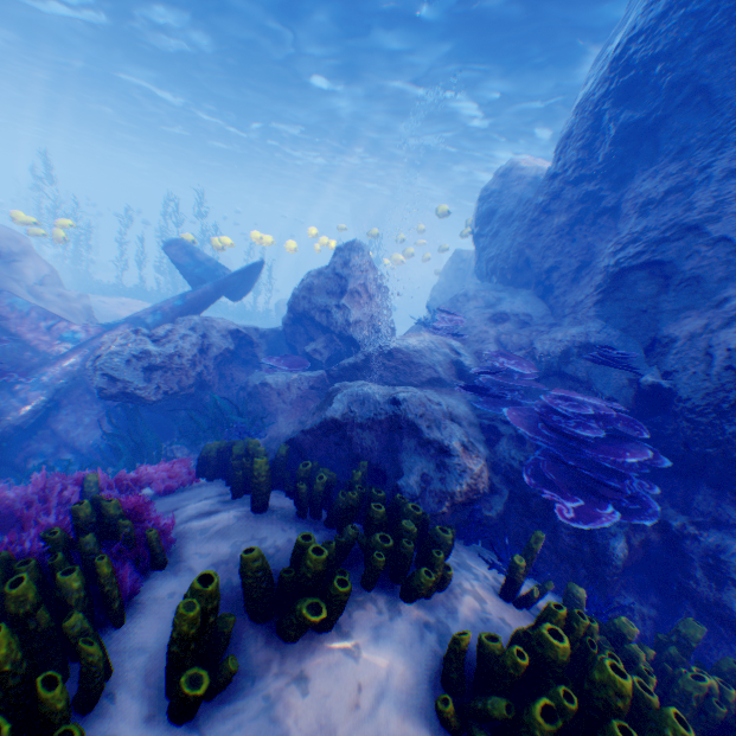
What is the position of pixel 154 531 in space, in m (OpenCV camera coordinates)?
(-1.78, 1.37, 3.15)

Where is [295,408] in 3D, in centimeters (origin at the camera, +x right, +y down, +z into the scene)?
(-160, 89, 837)

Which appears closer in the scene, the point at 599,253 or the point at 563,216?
the point at 599,253

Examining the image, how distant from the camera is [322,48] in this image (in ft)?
48.9

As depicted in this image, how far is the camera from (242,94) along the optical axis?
2042 cm

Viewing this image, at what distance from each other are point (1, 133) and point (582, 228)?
60.7 meters

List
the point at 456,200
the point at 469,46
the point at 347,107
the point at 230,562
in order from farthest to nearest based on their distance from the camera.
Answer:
the point at 456,200
the point at 347,107
the point at 469,46
the point at 230,562

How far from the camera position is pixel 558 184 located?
8.65m

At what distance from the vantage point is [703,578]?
4.33 m

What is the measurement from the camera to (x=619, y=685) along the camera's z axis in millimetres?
2181

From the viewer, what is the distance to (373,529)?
11.7 ft

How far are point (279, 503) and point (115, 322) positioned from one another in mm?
7527

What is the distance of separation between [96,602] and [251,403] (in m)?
5.99

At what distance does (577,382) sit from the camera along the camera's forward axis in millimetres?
6915

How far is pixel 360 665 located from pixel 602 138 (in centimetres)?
955

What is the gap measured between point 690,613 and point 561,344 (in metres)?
4.44

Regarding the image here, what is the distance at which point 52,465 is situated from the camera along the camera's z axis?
7150 millimetres

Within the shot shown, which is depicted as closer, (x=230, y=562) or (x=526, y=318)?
(x=230, y=562)

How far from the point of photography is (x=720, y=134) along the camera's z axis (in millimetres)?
5775

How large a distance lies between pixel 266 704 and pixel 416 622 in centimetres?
125

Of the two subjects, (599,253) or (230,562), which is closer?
(230,562)

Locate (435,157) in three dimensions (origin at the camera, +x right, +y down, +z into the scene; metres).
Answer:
(4.36, -13.65, 24.58)

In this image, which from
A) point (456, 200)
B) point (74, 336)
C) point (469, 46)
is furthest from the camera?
point (456, 200)
